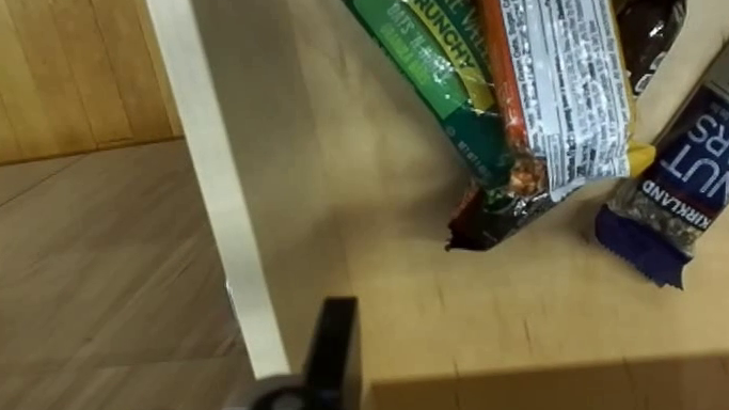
Give me the depth of the dark brown wrapper at column 650, row 30. Round it. Don't use digits.
twenty-eight centimetres

Can you tell me whether the white-labelled snack bar at column 561, row 20 or the point at column 354, row 172 is closer to the camera?
the white-labelled snack bar at column 561, row 20

how far is it the dark brown wrapper at column 650, row 30 to the pulled-out drawer at column 204, row 128
Round it. Don't use digits.
sixteen centimetres

Estimate the distance between the camera and the pulled-out drawer at column 204, row 128. Round it. Don't use digits.
twenty-four centimetres

distance from camera to the green granola bar at column 417, row 20? Round it. Don't use digits.
twenty-seven centimetres

